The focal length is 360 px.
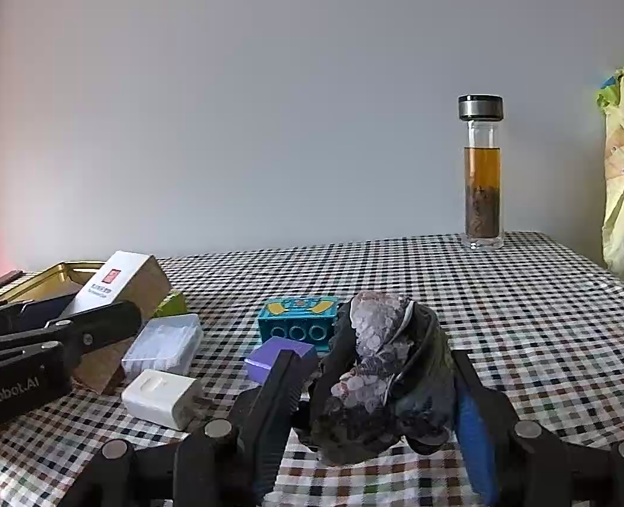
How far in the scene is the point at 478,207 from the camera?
457 millimetres

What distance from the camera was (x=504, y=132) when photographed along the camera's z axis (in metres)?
0.477

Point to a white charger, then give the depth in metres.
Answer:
(158,398), 0.203 metres

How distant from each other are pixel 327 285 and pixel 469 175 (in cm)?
24.8

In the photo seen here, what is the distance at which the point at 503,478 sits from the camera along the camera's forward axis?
0.056m

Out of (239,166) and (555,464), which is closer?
(555,464)

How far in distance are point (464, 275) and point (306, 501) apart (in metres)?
0.312

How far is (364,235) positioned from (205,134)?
0.302 meters

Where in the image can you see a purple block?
(267, 352)

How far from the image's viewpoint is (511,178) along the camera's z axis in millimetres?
496

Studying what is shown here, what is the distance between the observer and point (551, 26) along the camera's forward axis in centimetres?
40.9

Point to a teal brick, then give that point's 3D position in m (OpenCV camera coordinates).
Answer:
(297, 321), at (-0.012, 0.052, 0.276)

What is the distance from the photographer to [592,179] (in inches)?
18.43

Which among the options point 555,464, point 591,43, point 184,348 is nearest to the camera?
point 555,464

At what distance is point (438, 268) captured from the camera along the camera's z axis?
0.415 metres

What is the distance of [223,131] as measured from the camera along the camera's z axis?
537 millimetres

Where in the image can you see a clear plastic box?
(162, 345)

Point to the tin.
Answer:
(53, 272)

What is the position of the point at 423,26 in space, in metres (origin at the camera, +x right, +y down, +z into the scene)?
(0.152, -0.344, 0.449)

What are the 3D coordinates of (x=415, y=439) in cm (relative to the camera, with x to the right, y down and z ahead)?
(2.9, 5.5, 9.4)

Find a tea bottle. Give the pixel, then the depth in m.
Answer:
[481, 170], 0.441 m

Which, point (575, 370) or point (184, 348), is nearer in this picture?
point (575, 370)

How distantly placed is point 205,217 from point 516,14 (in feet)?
1.986
